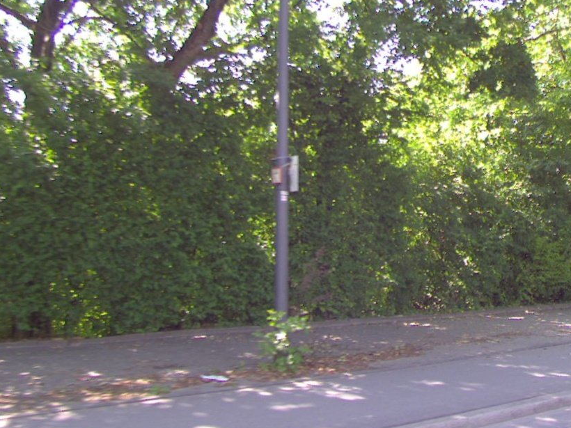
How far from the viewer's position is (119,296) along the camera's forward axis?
34.3 ft

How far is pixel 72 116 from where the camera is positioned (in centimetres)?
998

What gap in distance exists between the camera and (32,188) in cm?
965

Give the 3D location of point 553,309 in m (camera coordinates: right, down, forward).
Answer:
(6.43, 2.20, 15.99)

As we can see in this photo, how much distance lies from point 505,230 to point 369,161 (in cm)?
487

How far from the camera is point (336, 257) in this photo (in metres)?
12.4

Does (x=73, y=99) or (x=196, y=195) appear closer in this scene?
(x=73, y=99)

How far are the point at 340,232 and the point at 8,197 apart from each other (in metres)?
5.67

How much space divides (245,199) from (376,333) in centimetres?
306

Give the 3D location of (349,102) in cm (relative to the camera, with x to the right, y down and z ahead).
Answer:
(111, -182, 1180)

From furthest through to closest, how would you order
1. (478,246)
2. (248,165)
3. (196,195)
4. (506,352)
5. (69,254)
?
(478,246), (248,165), (196,195), (69,254), (506,352)

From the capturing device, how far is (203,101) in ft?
36.4

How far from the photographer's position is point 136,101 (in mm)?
10196

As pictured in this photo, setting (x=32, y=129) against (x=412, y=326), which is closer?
(x=32, y=129)

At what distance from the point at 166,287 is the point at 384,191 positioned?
14.9 feet

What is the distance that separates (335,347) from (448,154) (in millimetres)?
8002

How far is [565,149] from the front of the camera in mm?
18040

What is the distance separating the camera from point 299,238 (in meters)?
12.7

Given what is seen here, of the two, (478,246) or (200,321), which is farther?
(478,246)

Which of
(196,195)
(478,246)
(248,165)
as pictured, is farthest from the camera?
(478,246)

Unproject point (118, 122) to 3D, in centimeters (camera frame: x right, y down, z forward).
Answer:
(-234, -124, 1014)

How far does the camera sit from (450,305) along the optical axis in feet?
49.1

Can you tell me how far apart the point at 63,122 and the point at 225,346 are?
369cm
